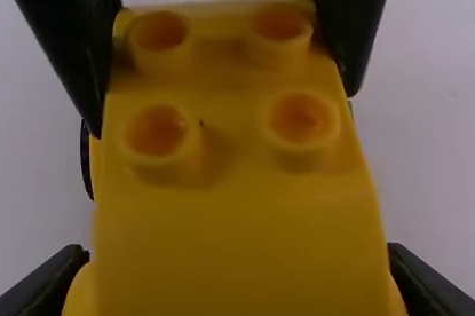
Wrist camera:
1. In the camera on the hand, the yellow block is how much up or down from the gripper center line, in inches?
1.3 up
